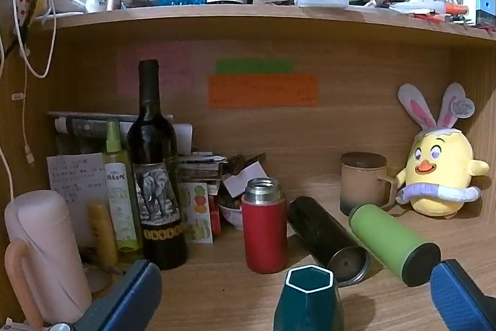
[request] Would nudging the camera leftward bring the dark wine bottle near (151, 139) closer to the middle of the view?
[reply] yes
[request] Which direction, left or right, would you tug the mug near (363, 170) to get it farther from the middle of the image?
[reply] right
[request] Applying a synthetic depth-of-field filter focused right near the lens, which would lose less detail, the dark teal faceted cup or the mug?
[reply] the dark teal faceted cup
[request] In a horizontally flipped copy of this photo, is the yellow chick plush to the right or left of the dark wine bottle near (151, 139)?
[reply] left
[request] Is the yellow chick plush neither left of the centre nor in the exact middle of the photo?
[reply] yes
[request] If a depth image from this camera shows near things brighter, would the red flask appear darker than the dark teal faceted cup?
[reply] yes
